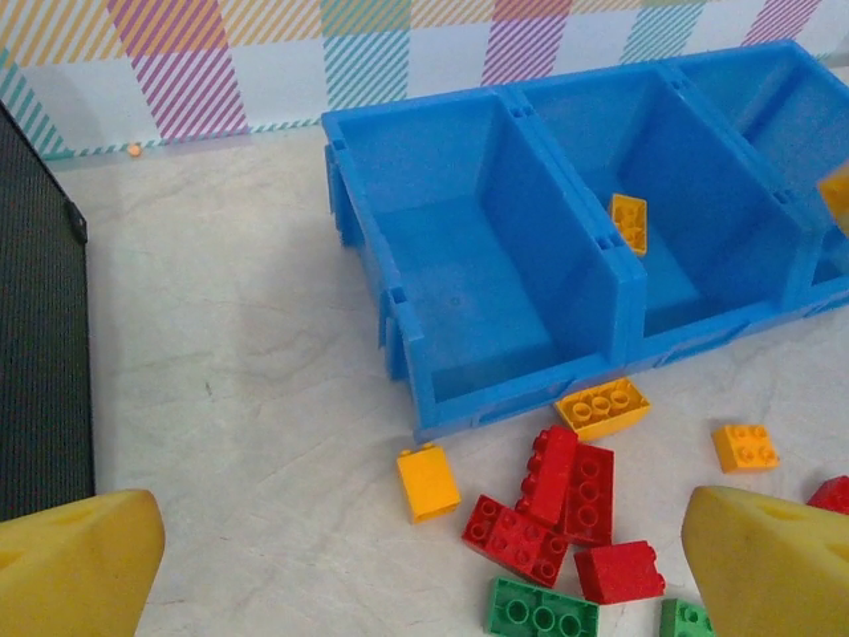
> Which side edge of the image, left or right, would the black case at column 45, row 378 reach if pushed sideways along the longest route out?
Right
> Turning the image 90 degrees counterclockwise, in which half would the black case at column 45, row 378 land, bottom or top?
Bottom
